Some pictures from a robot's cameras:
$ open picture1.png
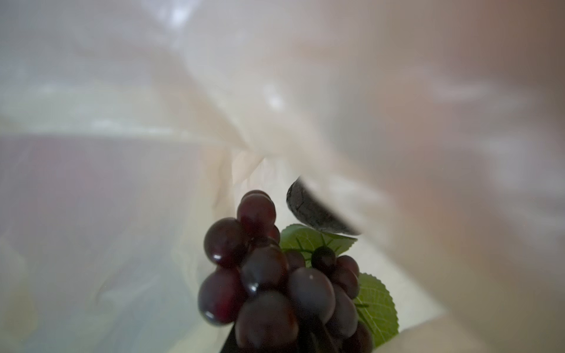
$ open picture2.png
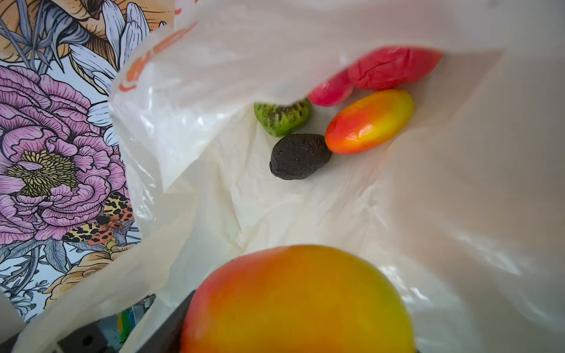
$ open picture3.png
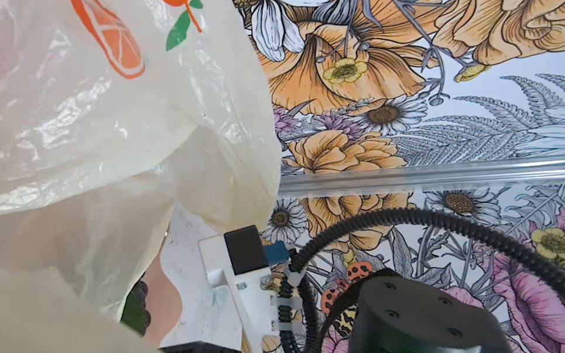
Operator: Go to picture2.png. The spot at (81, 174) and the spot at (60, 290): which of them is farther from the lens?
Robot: the spot at (60, 290)
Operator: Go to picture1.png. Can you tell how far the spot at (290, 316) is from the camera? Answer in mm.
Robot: 63 mm
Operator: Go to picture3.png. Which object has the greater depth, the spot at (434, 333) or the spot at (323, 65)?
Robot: the spot at (323, 65)
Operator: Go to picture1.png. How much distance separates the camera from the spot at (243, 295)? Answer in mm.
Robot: 79 mm
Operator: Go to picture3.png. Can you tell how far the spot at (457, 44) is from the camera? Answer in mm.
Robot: 682 mm
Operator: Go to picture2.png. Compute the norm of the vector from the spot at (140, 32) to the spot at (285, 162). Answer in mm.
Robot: 390 mm
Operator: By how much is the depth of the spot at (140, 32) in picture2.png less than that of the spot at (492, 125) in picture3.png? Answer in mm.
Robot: 482 mm
